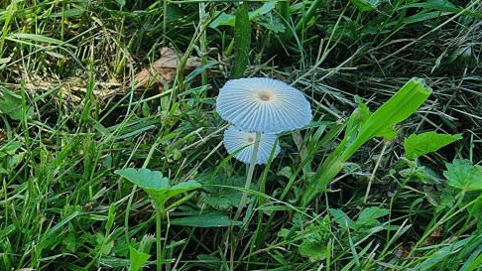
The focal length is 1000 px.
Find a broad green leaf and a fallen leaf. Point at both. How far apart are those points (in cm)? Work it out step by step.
Broad green leaf: pixel (367, 133), depth ~ 31.4 cm
Fallen leaf: pixel (163, 69), depth ~ 38.6 cm
Gap in the image plane ~ 7.0 cm
Depth gap = 38.6 - 31.4 = 7.2 cm
Straight-line distance = sqrt(gap in the image plane**2 + depth gap**2) = sqrt(7.0**2 + 7.2**2) = 10.0 cm
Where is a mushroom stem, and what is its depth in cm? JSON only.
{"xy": [249, 176], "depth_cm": 32.5}
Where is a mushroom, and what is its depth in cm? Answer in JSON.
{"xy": [261, 116], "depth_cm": 30.7}
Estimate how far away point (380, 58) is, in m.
0.392
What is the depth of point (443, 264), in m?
0.314
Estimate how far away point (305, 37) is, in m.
0.396
